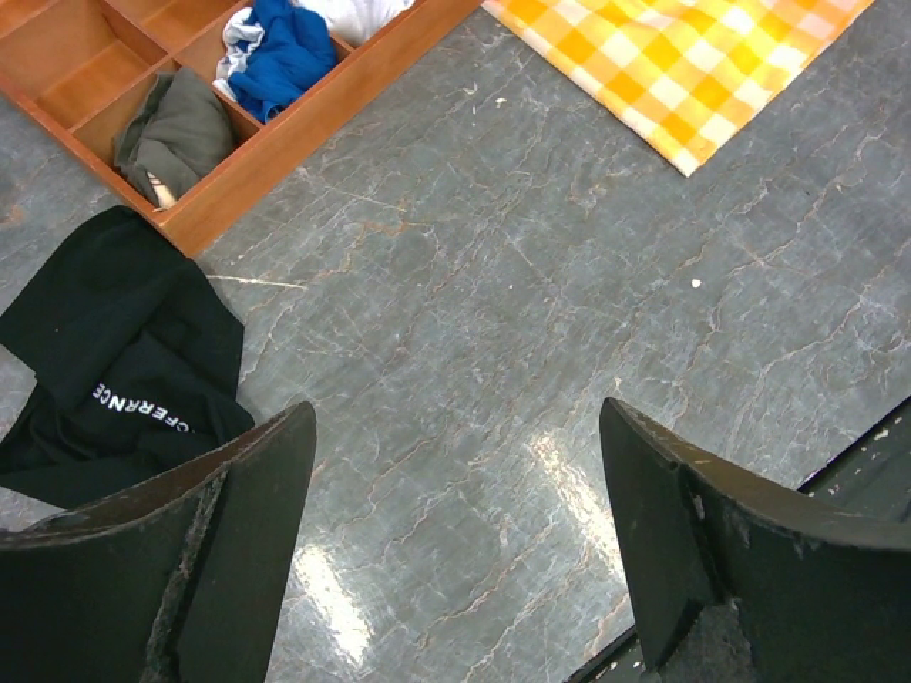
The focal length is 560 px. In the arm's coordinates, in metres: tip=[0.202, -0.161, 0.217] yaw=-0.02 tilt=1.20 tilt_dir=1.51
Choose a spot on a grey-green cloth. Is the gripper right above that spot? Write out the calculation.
Grey-green cloth: pixel (178, 135)
Spot straight below the gripper: (433, 479)
Error right in the picture ≈ -0.163 m
Error up in the picture ≈ 0.206 m
Picture right, in the arm's axes = (cos(yaw), sin(yaw)) = (cos(-0.02), sin(-0.02)) = (1.000, -0.020)
Picture up, in the arm's axes = (-sin(yaw), cos(yaw)) = (0.020, 1.000)
Move = error right × picture right + error up × picture up = -0.163 × (1.000, -0.020) + 0.206 × (0.020, 1.000) = (-0.159, 0.209) m
Goal = tip + move = (0.202, -0.161) + (-0.159, 0.209) = (0.043, 0.048) m
Distance to move = √((-0.159)² + 0.209²) = 0.263 m
Lined up (within 0.02 m)? 0.263 ≥ 0.02, so no
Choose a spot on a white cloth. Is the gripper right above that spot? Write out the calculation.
White cloth: pixel (238, 32)
Spot straight below the gripper: (433, 479)
Error right in the picture ≈ -0.137 m
Error up in the picture ≈ 0.290 m
Picture right, in the arm's axes = (cos(yaw), sin(yaw)) = (cos(-0.02), sin(-0.02)) = (1.000, -0.020)
Picture up, in the arm's axes = (-sin(yaw), cos(yaw)) = (0.020, 1.000)
Move = error right × picture right + error up × picture up = -0.137 × (1.000, -0.020) + 0.290 × (0.020, 1.000) = (-0.131, 0.293) m
Goal = tip + move = (0.202, -0.161) + (-0.131, 0.293) = (0.071, 0.132) m
Distance to move = √((-0.131)² + 0.293²) = 0.321 m
Lined up (within 0.02 m)? 0.321 ≥ 0.02, so no
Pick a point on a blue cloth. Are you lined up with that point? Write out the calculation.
Blue cloth: pixel (295, 56)
Spot straight below the gripper: (433, 479)
Error right in the picture ≈ -0.095 m
Error up in the picture ≈ 0.267 m
Picture right, in the arm's axes = (cos(yaw), sin(yaw)) = (cos(-0.02), sin(-0.02)) = (1.000, -0.020)
Picture up, in the arm's axes = (-sin(yaw), cos(yaw)) = (0.020, 1.000)
Move = error right × picture right + error up × picture up = -0.095 × (1.000, -0.020) + 0.267 × (0.020, 1.000) = (-0.090, 0.269) m
Goal = tip + move = (0.202, -0.161) + (-0.090, 0.269) = (0.112, 0.108) m
Distance to move = √((-0.090)² + 0.269²) = 0.284 m
Lined up (within 0.02 m)? 0.284 ≥ 0.02, so no
